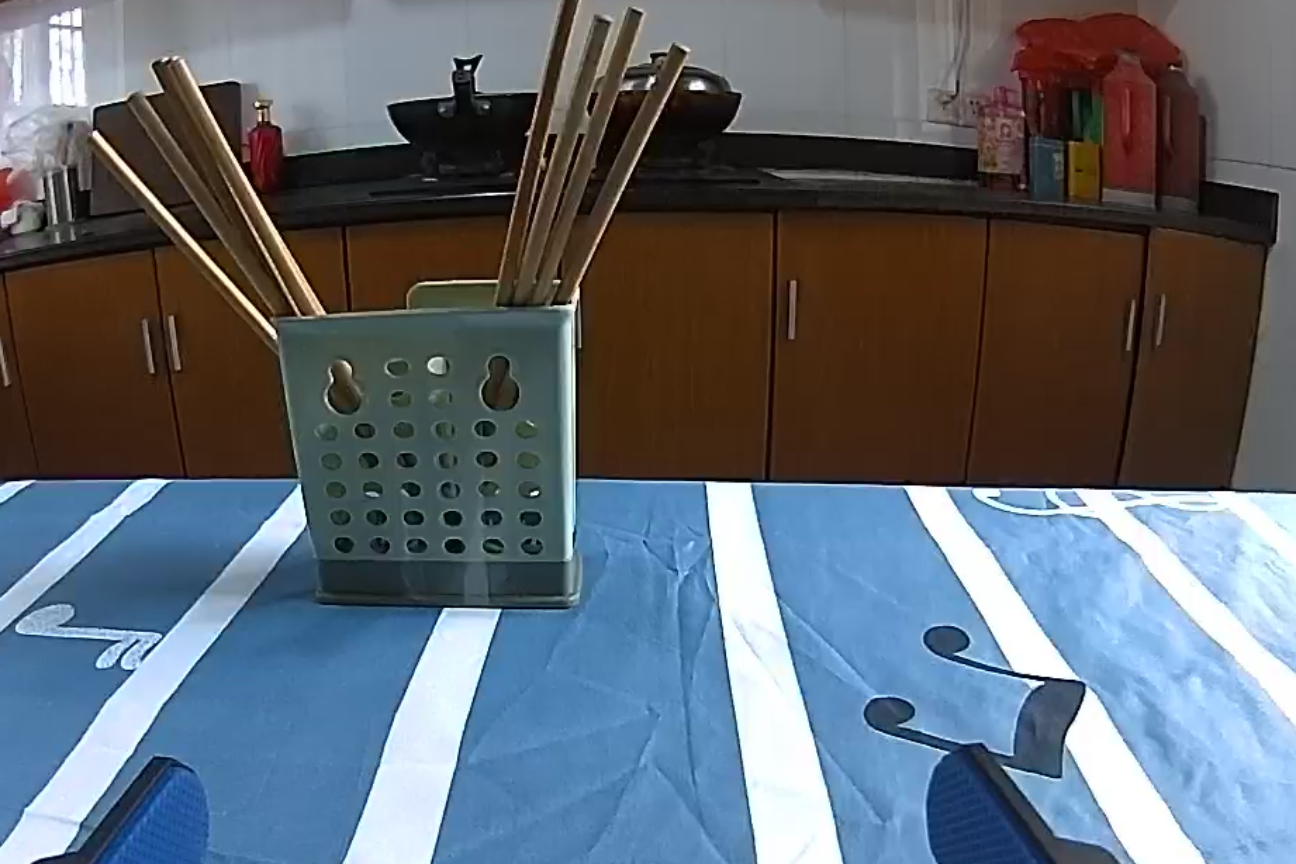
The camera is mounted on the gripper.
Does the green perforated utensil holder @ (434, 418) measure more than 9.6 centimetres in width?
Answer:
Yes
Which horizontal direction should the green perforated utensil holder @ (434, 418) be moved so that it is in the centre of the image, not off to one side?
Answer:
Right
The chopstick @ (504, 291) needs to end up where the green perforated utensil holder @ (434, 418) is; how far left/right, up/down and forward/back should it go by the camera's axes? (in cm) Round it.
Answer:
Left: 3 centimetres / down: 5 centimetres / forward: 2 centimetres
